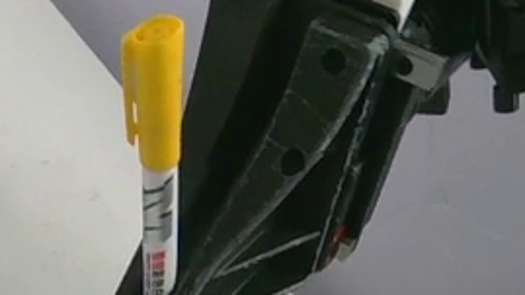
The yellow cap located at (155, 47) is approximately 14 mm in width.
